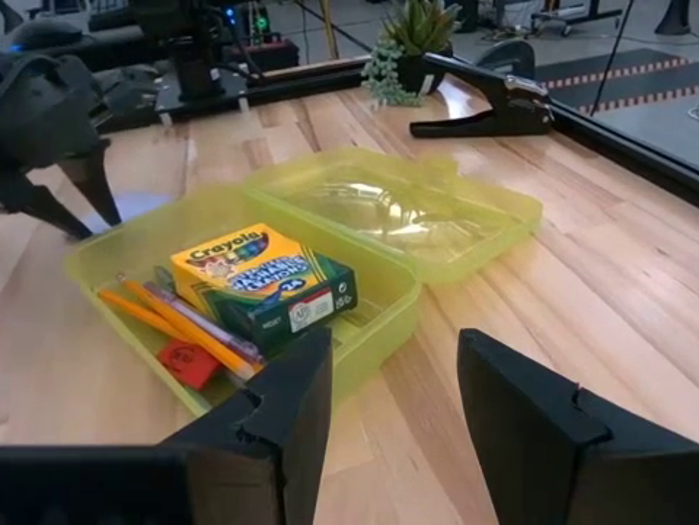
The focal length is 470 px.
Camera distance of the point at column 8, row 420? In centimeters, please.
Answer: 25.5
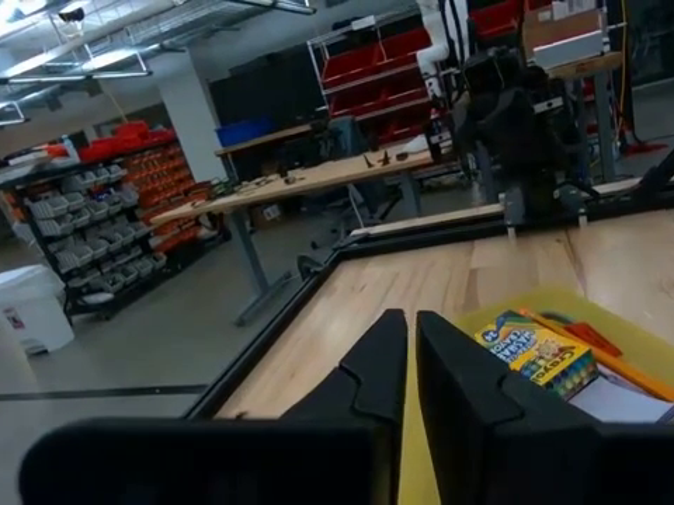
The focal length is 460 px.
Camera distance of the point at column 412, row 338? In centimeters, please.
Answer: 51.4
